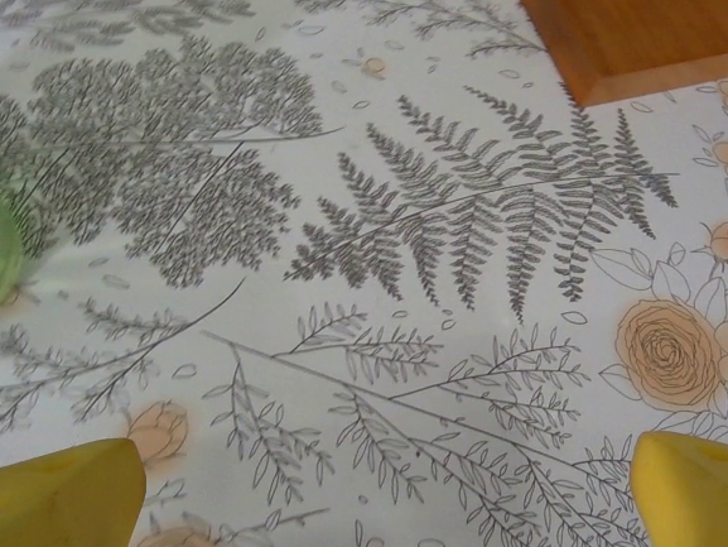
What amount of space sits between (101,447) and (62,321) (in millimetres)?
90

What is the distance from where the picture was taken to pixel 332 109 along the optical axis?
19.8cm

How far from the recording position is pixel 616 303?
0.177 m

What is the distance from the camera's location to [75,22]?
0.203 meters

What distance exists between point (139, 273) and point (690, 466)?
0.524 feet

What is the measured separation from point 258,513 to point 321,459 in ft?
0.076

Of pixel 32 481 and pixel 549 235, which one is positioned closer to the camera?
pixel 32 481

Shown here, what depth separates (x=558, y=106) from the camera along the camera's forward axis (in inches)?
8.18

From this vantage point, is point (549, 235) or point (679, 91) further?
point (679, 91)

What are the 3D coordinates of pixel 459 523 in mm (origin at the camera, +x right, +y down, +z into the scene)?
(29, 75, 147)

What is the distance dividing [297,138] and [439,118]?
0.059 m

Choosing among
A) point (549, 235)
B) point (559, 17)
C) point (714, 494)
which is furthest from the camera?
point (559, 17)

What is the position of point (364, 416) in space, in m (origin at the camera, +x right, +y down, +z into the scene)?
(0.000, 0.045, 0.156)

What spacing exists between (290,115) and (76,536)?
157mm

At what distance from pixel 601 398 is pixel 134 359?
15.4 cm

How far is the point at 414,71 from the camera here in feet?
0.682

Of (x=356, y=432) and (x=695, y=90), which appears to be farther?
(x=695, y=90)

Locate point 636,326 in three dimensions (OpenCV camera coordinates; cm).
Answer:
(9.9, 1.9, 17.4)

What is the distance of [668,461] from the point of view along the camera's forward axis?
0.081m

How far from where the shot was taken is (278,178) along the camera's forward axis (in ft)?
0.605

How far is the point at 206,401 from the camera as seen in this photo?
0.506 ft

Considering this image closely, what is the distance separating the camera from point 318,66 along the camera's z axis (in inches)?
8.07

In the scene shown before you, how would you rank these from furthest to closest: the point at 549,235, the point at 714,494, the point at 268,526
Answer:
the point at 549,235 > the point at 268,526 > the point at 714,494
